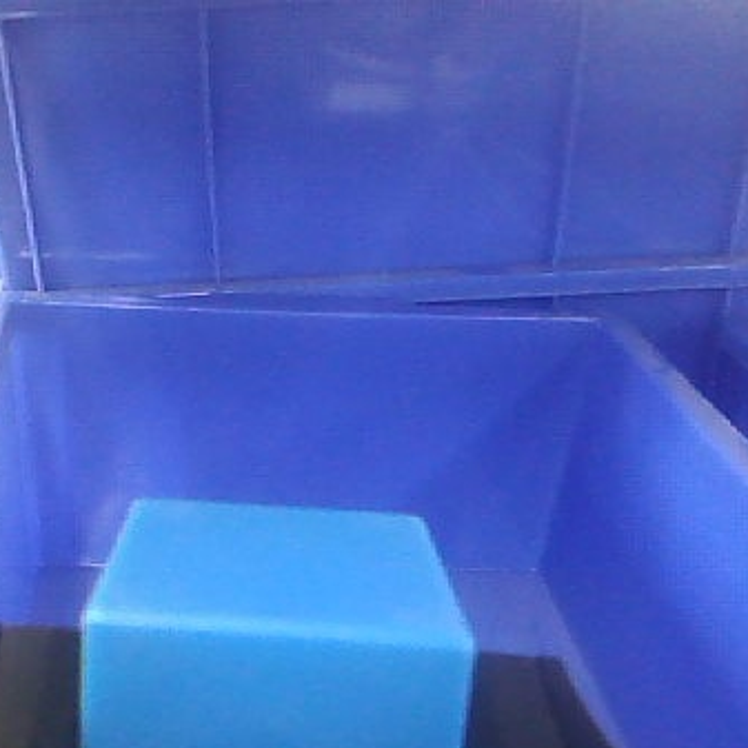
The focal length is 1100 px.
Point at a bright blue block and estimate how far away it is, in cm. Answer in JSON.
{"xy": [280, 653], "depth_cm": 9.6}
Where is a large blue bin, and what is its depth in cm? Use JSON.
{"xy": [615, 533], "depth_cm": 57.1}
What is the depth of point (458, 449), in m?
0.636
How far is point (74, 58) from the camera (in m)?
0.550
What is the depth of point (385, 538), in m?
0.118
